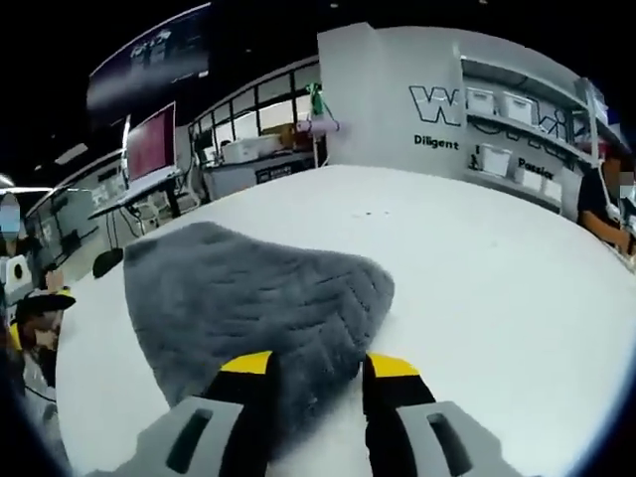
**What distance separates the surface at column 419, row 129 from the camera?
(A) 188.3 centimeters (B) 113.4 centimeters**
A

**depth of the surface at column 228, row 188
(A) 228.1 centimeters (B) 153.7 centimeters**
A

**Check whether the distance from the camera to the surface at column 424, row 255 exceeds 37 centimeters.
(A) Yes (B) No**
B

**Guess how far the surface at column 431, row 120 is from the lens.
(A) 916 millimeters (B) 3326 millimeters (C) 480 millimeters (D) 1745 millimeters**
D

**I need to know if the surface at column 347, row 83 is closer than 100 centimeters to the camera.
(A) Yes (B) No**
B

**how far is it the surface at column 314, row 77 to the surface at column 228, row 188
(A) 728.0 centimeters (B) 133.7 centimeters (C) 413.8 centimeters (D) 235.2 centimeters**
D

